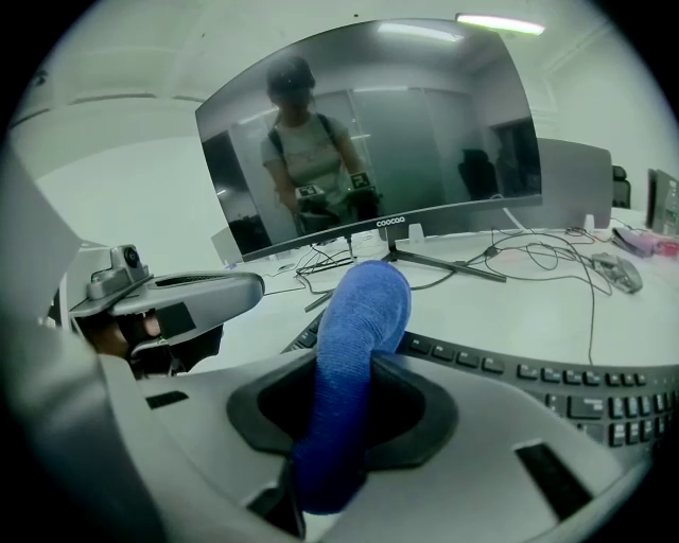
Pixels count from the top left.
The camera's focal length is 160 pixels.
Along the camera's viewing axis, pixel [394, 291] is 0.101 m out.
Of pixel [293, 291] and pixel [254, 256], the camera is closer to pixel [254, 256].
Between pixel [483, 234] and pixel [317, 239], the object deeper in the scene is pixel [483, 234].
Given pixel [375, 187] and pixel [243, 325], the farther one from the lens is pixel [243, 325].
